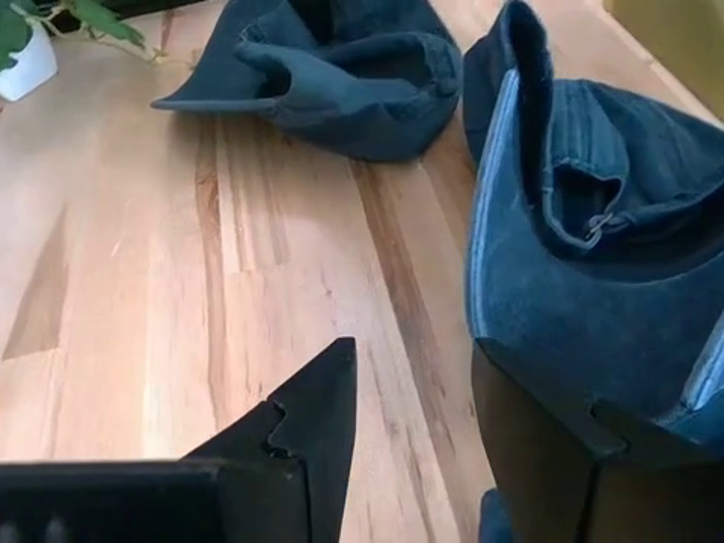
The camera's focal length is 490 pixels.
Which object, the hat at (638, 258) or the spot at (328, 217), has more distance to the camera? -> The spot at (328, 217).
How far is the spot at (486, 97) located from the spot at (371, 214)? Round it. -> 0.09 meters.
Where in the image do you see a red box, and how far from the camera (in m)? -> This photo doesn't show any red box.
